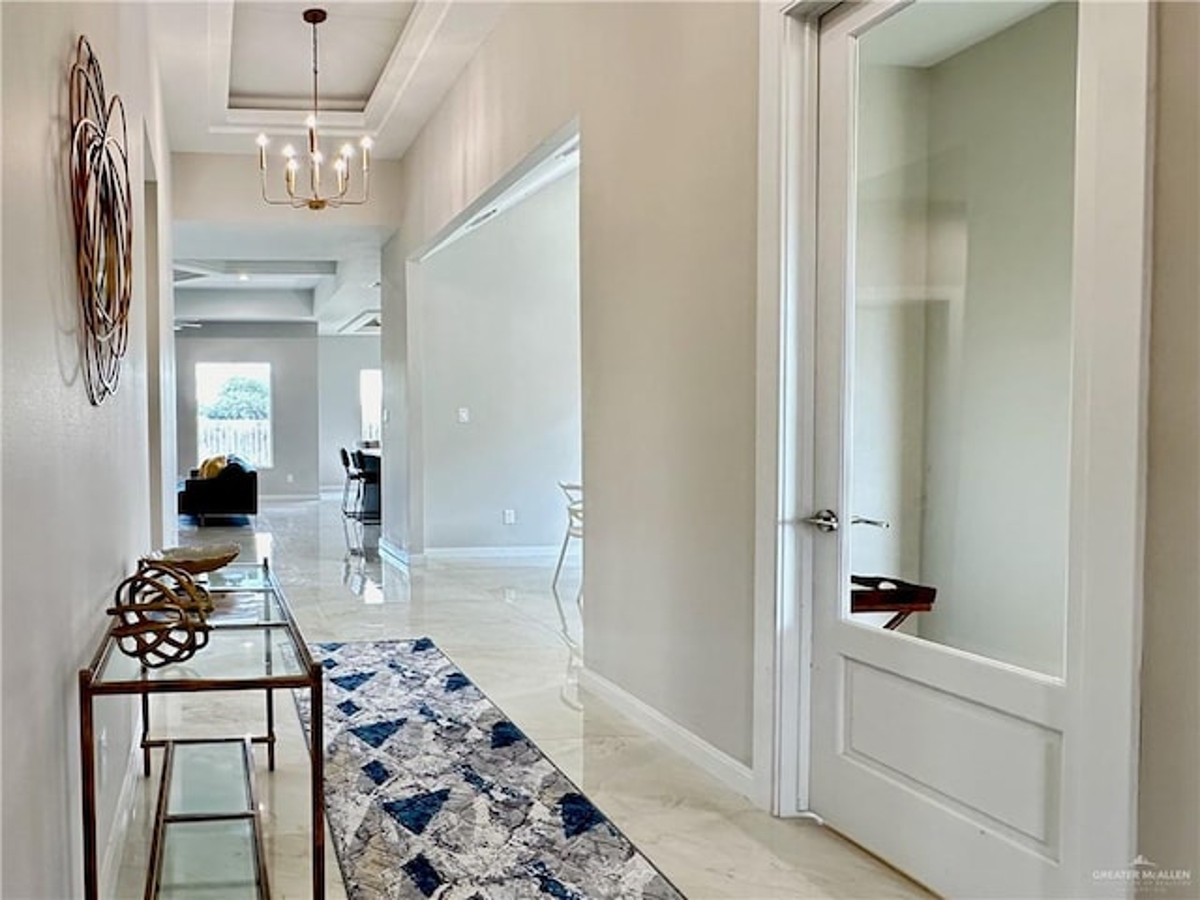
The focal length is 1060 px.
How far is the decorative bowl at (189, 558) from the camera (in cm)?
313.1
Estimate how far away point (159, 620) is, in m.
2.447
